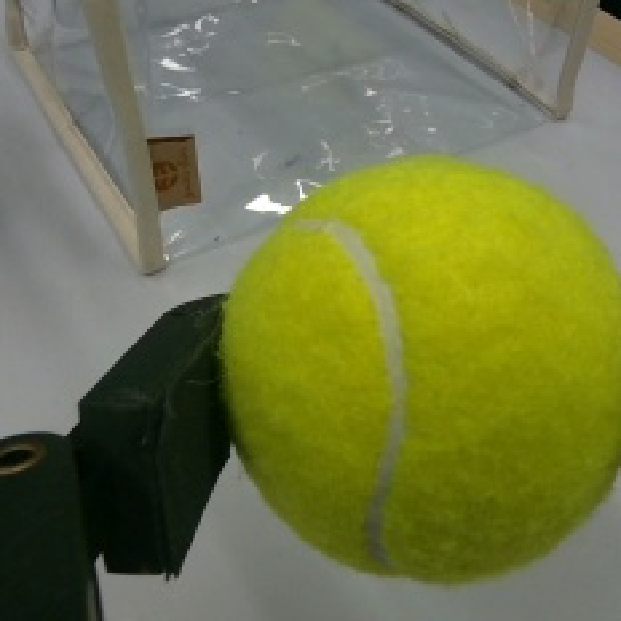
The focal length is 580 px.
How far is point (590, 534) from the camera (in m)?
0.187
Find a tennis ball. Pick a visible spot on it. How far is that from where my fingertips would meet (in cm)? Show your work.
Where the fingertips would meet: pixel (419, 343), depth ≈ 11.2 cm
Tennis ball: pixel (432, 341), depth ≈ 5.6 cm
Ahead = object depth − fingertip depth = 5.6 − 11.2 = -5.6 cm
Right of the fingertips ≈ -0.3 cm
Down from the fingertips ≈ -0.4 cm
Total distance = √(ahead² + right² + down²) = √((-5.6)² + (-0.3)² + (-0.4)²) = 5.6 cm
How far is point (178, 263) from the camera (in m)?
0.247
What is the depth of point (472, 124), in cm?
32.7
